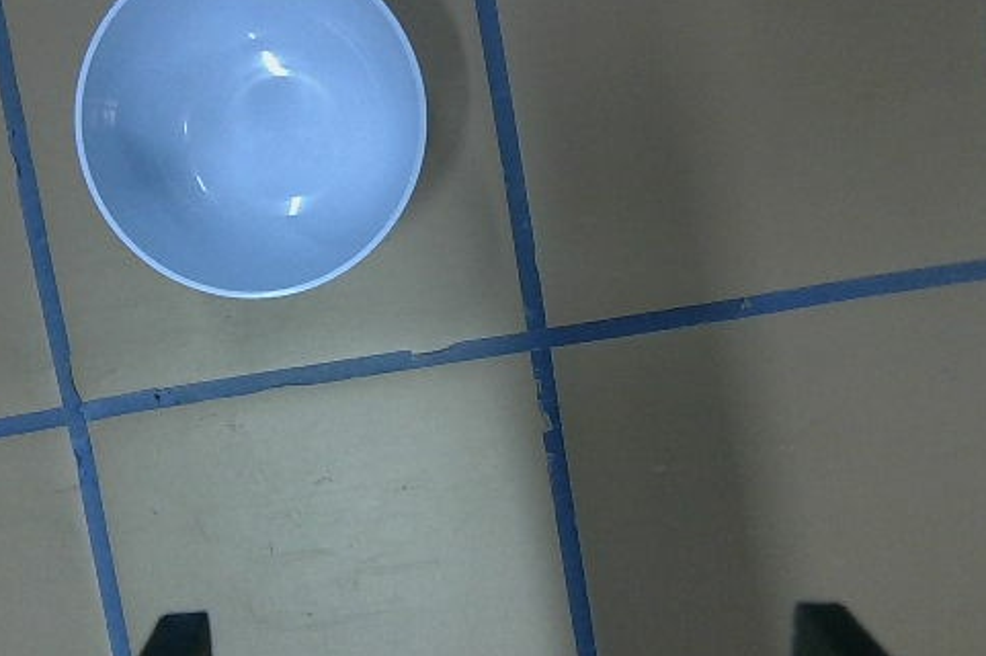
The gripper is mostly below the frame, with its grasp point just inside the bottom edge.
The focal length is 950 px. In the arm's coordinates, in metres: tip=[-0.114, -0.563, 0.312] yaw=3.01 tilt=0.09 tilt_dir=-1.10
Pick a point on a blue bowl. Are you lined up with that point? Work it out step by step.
Blue bowl: pixel (249, 101)
Spot straight below the gripper: (483, 376)
Offset right in the image ~ -0.111 m
Offset up in the image ~ 0.137 m
Image right, in the arm's axes = (cos(yaw), sin(yaw)) = (cos(3.01), sin(3.01)) = (-0.991, 0.131)
Image up, in the arm's axes = (-sin(yaw), cos(yaw)) = (-0.131, -0.991)
Move = offset right * image right + offset up * image up = -0.111 * (-0.991, 0.131) + 0.137 * (-0.131, -0.991) = (0.092, -0.150) m
Goal = tip + move = (-0.114, -0.563) + (0.092, -0.150) = (-0.022, -0.713) m
Length of the move = sqrt(0.092**2 + (-0.150)**2) = 0.176 m
Lined up (within 0.02 m)? 0.176 >= 0.02, so no
